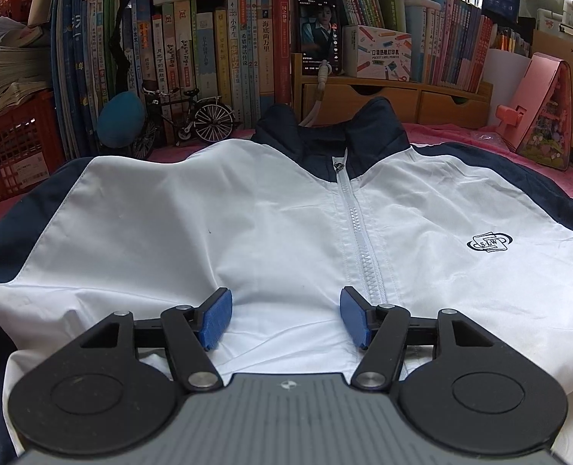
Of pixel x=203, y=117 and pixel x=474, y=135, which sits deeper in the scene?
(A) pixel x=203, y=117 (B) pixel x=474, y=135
B
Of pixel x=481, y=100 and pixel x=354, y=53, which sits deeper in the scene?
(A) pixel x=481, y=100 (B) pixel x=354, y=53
A
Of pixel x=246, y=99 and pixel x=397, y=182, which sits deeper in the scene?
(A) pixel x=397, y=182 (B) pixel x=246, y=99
B
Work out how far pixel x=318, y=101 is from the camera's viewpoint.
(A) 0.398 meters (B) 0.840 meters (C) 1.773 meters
A
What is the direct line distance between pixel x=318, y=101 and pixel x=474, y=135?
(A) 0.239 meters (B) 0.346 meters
B
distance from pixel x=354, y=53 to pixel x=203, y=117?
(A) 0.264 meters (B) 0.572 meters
A
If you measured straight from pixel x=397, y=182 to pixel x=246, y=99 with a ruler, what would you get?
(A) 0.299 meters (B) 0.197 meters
A
